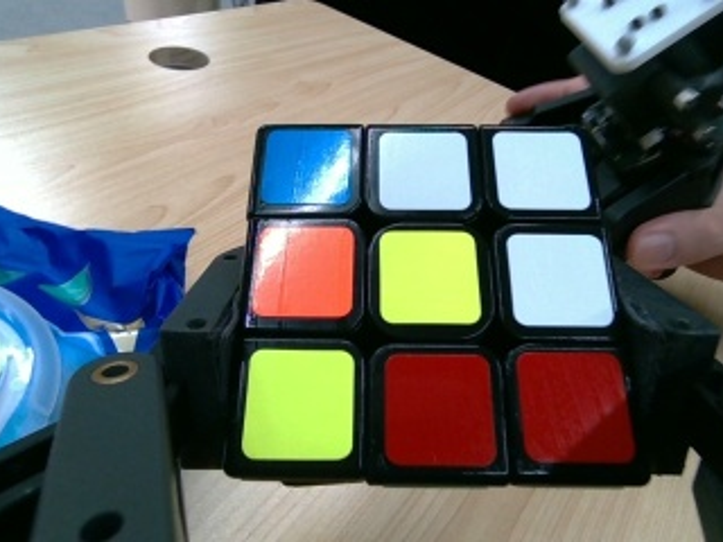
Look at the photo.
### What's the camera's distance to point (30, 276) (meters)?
Close to 0.190 m.

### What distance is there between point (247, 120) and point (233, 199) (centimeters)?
I get 9.9 cm.

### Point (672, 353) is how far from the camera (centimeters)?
Around 7.0 cm.

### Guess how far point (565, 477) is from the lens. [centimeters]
I'd estimate 7.1 cm.

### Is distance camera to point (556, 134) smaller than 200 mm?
Yes.

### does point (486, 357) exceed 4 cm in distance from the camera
Yes.

